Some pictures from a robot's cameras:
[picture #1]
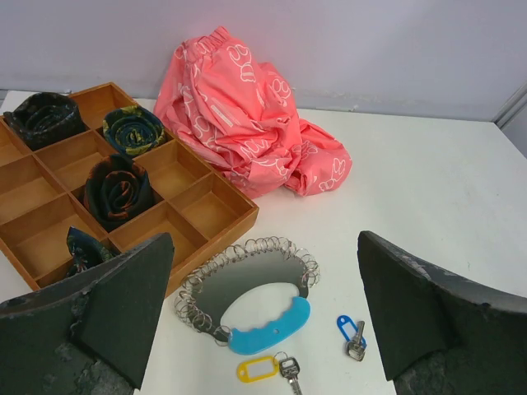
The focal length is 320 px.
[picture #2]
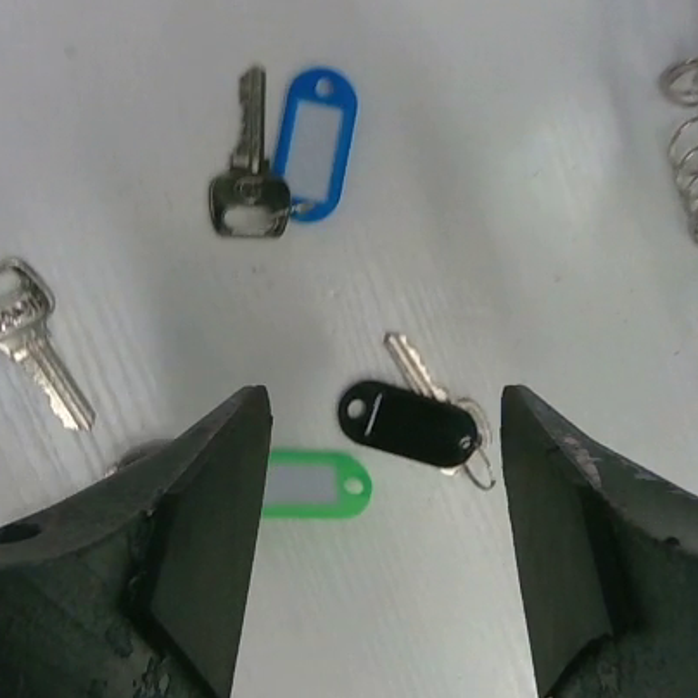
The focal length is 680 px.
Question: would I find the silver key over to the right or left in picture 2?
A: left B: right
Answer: A

